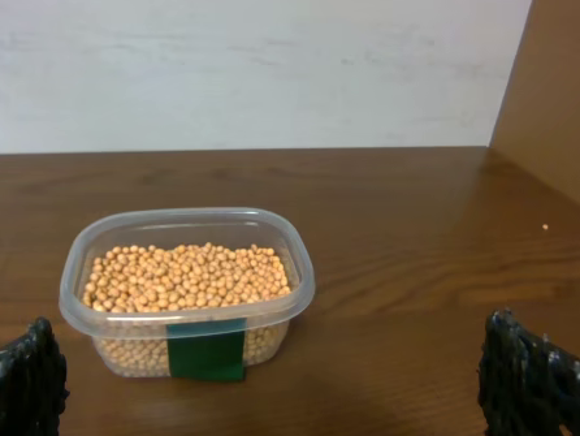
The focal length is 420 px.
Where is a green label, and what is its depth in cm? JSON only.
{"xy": [206, 354], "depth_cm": 25.9}
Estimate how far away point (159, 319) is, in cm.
23.5
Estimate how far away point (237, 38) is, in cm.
54.2
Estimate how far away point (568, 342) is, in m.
0.325
